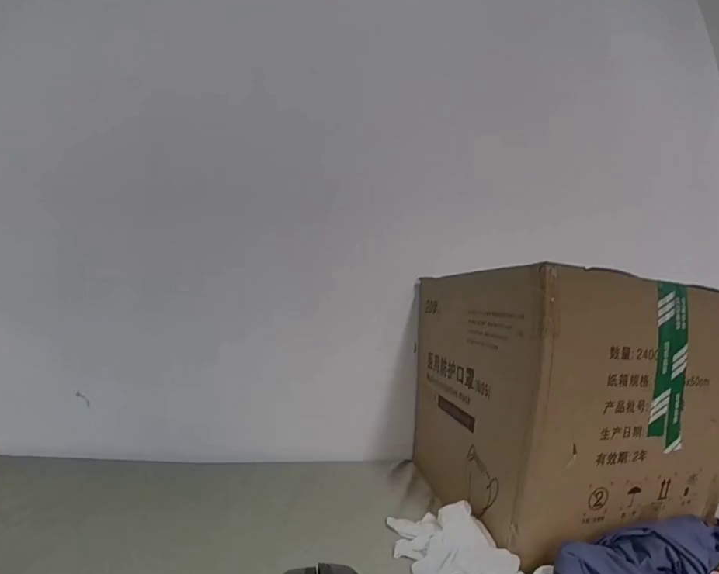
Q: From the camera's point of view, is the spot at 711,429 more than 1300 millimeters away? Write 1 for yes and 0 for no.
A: 0
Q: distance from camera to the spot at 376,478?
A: roughly 988 millimeters
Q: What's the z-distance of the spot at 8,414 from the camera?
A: roughly 981 millimeters
